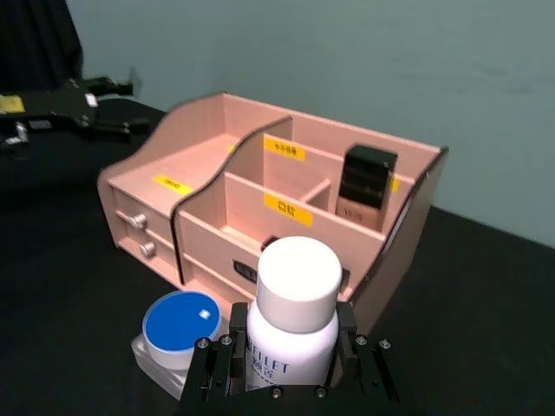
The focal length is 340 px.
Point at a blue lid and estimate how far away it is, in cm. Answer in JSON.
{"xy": [179, 318], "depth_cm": 24.0}
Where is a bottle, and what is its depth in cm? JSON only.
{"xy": [291, 318], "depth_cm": 12.9}
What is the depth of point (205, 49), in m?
0.641
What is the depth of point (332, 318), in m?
0.144
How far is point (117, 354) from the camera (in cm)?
27.3
